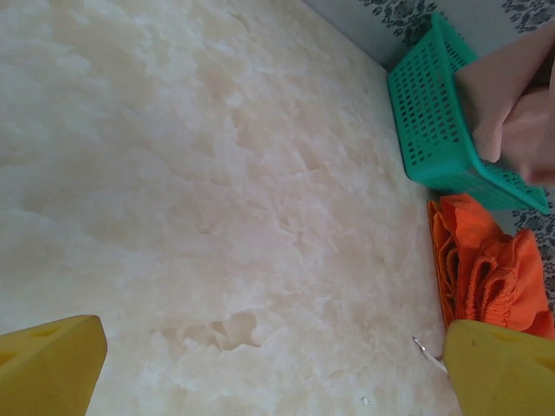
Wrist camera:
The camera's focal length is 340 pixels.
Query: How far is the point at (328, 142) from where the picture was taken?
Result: About 0.401 metres
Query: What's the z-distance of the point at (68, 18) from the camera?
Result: About 0.236 metres
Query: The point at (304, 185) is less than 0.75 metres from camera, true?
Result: Yes
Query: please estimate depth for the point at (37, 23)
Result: About 0.221 metres
